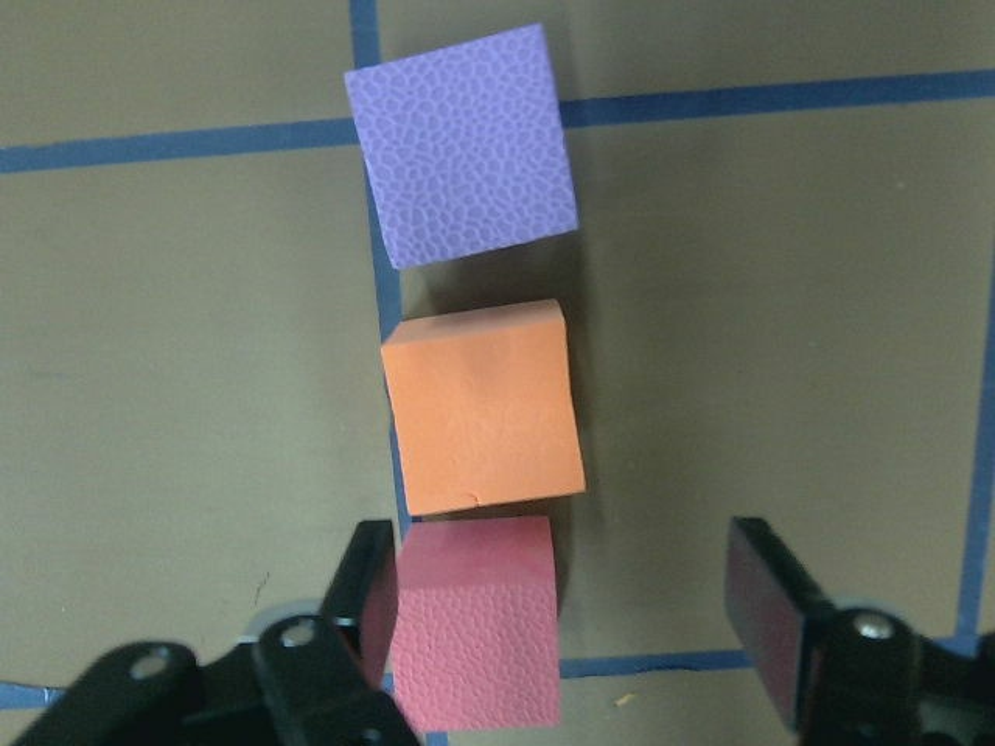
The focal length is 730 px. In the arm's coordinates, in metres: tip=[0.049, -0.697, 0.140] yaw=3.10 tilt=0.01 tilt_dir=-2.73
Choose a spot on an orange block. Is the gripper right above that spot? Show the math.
Orange block: at (478, 379)
Going straight down, the gripper lands at: (549, 435)
Error right in the picture ≈ -0.024 m
Error up in the picture ≈ 0.019 m
Picture right, in the arm's axes = (cos(yaw), sin(yaw)) = (cos(3.10), sin(3.10)) = (-0.999, 0.042)
Picture up, in the arm's axes = (-sin(yaw), cos(yaw)) = (-0.042, -0.999)
Move = error right * picture right + error up * picture up = -0.024 * (-0.999, 0.042) + 0.019 * (-0.042, -0.999) = (0.023, -0.020) m
Goal = tip + move = (0.049, -0.697) + (0.023, -0.020) = (0.072, -0.717) m
Distance to move = sqrt(0.023^2 + (-0.020)^2) = 0.030 m
Lined up (within 0.02 m)? 0.030 >= 0.02, so no
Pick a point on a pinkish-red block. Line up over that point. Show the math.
Pinkish-red block: at (474, 653)
Going straight down, the gripper lands at: (549, 435)
Error right in the picture ≈ -0.027 m
Error up in the picture ≈ -0.081 m
Picture right, in the arm's axes = (cos(yaw), sin(yaw)) = (cos(3.10), sin(3.10)) = (-0.999, 0.042)
Picture up, in the arm's axes = (-sin(yaw), cos(yaw)) = (-0.042, -0.999)
Move = error right * picture right + error up * picture up = -0.027 * (-0.999, 0.042) + (-0.081) * (-0.042, -0.999) = (0.030, 0.080) m
Goal = tip + move = (0.049, -0.697) + (0.030, 0.080) = (0.079, -0.617) m
Distance to move = sqrt(0.030^2 + 0.080^2) = 0.085 m
Lined up before the move (within 0.02 m)? 0.085 >= 0.02, so no
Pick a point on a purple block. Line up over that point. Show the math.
Purple block: at (457, 123)
Going straight down, the gripper lands at: (549, 435)
Error right in the picture ≈ -0.027 m
Error up in the picture ≈ 0.098 m
Picture right, in the arm's axes = (cos(yaw), sin(yaw)) = (cos(3.10), sin(3.10)) = (-0.999, 0.042)
Picture up, in the arm's axes = (-sin(yaw), cos(yaw)) = (-0.042, -0.999)
Move = error right * picture right + error up * picture up = -0.027 * (-0.999, 0.042) + 0.098 * (-0.042, -0.999) = (0.023, -0.099) m
Goal = tip + move = (0.049, -0.697) + (0.023, -0.099) = (0.072, -0.796) m
Distance to move = sqrt(0.023^2 + (-0.099)^2) = 0.102 m
Lined up before the move (within 0.02 m)? 0.102 >= 0.02, so no
